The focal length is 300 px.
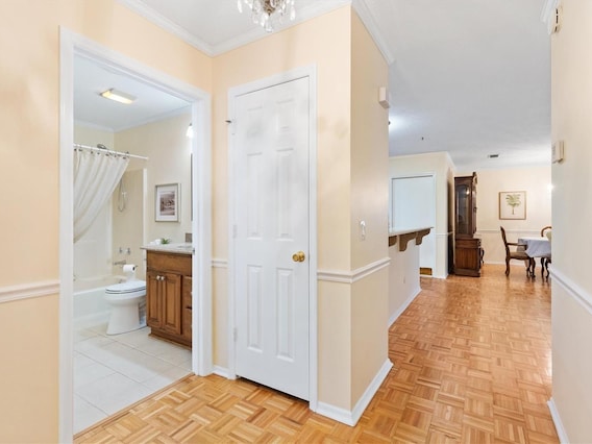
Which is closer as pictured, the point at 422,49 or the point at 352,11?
the point at 352,11

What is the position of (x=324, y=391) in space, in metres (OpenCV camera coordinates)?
(0.17, 1.03, 1.79)

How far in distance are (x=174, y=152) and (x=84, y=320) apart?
2192mm

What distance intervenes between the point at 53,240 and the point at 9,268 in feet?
0.64

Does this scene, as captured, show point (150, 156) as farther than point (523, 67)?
Yes

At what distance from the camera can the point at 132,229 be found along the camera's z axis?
157 inches

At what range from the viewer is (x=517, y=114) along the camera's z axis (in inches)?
146

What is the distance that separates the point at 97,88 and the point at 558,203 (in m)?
3.85

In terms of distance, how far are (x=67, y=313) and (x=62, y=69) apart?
120 cm

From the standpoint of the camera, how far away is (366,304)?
1935 millimetres

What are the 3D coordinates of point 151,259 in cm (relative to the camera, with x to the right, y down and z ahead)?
(-142, 37, 293)

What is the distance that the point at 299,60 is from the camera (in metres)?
1.86

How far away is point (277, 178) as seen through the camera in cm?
195

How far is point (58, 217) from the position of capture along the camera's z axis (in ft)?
4.78

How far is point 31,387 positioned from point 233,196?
1445mm

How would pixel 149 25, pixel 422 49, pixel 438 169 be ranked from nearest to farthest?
pixel 149 25, pixel 422 49, pixel 438 169

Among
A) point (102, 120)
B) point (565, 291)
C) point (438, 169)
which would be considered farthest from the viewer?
point (438, 169)

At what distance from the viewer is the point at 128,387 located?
2.08 meters

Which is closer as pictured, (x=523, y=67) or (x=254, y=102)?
(x=254, y=102)

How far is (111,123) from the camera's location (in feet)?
13.0

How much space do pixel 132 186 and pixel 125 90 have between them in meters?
1.44

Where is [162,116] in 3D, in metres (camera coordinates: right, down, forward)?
(-1.67, -1.32, 3.70)

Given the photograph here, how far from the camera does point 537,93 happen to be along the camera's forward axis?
3.08 m
